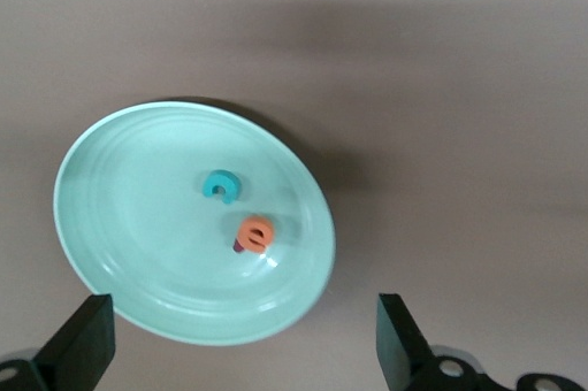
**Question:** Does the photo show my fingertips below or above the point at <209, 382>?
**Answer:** Above.

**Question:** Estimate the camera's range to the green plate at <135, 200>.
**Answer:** Roughly 32.3 cm.

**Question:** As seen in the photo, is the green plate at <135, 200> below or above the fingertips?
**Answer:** Above.

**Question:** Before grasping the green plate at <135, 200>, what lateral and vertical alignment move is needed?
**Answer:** Left: 9.1 cm / up: 0.1 cm.

